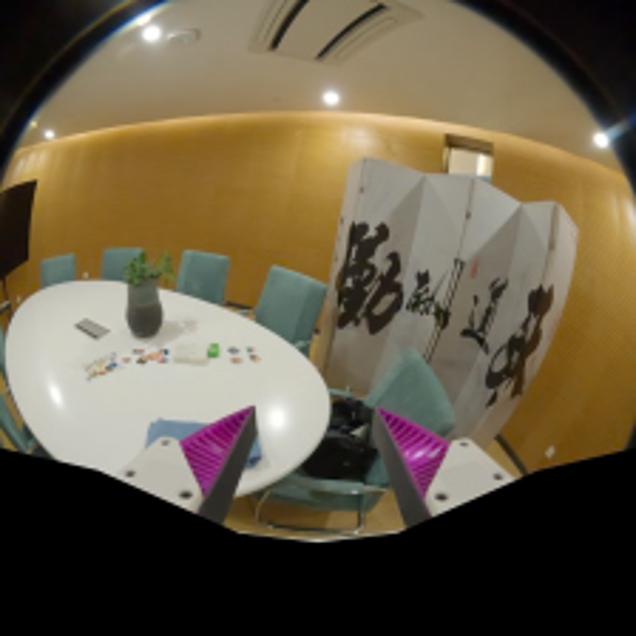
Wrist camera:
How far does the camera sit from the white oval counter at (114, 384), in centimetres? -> The camera is 66.3 cm from the white oval counter at (114, 384).
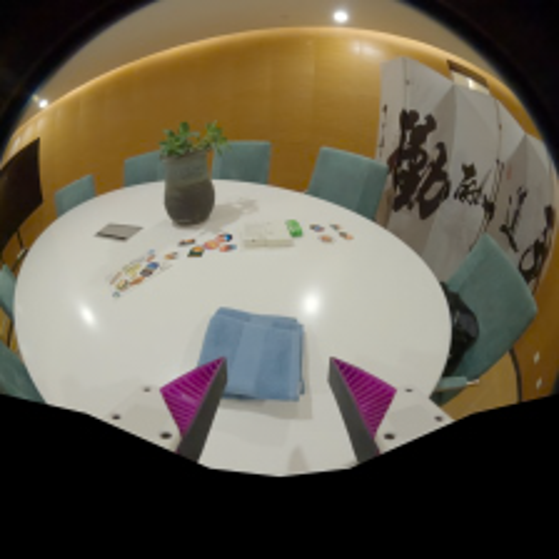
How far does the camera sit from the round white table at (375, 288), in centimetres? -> The camera is 55.4 cm from the round white table at (375, 288).
